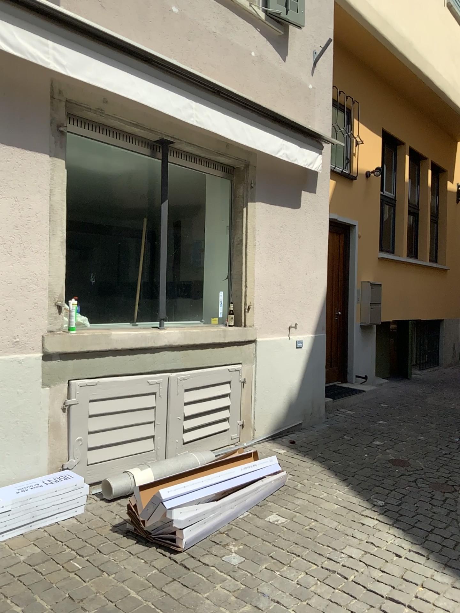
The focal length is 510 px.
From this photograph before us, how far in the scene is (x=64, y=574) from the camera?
101 inches

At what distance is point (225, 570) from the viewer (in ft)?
8.82

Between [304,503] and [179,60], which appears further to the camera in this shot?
[179,60]

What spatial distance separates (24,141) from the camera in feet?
10.3

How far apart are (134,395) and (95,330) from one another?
57cm

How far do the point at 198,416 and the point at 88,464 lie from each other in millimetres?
1094

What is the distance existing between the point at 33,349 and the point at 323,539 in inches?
83.6

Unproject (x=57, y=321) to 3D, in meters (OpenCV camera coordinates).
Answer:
(-1.13, 0.11, 3.35)

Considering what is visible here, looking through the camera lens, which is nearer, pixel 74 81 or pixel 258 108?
pixel 74 81

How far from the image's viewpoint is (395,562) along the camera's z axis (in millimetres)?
2867

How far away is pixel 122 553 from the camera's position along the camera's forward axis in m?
2.79

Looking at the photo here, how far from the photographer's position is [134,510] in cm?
304

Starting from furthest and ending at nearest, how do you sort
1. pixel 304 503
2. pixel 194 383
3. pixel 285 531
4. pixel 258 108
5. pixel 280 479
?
1. pixel 258 108
2. pixel 194 383
3. pixel 280 479
4. pixel 304 503
5. pixel 285 531

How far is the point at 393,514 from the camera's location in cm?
344

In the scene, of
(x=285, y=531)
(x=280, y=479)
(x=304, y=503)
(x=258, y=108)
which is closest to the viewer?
(x=285, y=531)

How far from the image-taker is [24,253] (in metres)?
3.17

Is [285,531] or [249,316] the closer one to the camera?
[285,531]

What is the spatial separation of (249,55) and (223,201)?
4.41ft

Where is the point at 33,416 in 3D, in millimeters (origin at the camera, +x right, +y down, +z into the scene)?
(-1246, 707, 3230)

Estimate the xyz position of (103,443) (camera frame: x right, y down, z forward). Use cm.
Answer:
(-91, 99, 365)

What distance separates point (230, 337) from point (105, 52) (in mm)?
2463

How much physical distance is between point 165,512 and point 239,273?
2.45 metres

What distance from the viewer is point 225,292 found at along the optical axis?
4.90 meters
